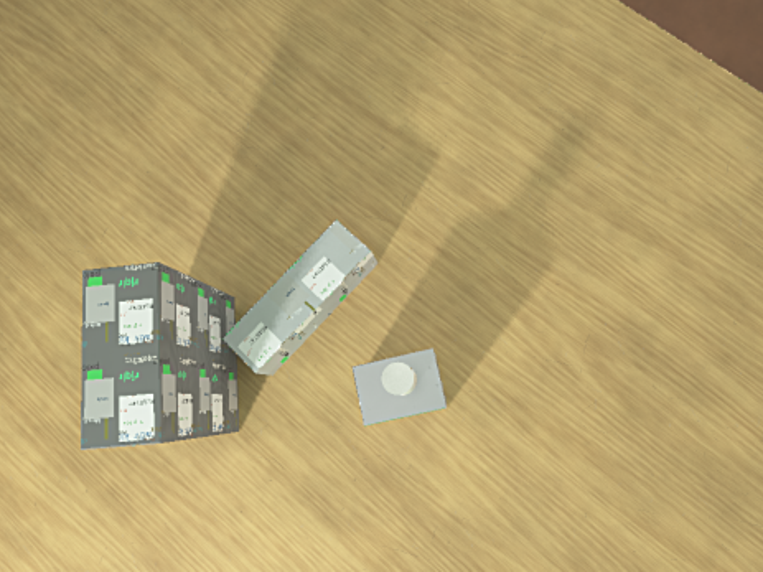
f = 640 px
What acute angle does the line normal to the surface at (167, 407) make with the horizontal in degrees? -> 2
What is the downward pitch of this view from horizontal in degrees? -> 78
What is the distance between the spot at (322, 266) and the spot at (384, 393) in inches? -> 4.4
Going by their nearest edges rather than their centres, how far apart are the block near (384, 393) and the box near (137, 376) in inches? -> 4.2
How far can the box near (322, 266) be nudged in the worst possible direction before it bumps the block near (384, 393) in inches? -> 2.1
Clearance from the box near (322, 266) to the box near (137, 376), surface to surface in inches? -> 0.2
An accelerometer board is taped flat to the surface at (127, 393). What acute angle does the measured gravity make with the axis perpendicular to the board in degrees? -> 0
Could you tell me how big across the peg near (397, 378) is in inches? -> 0.9
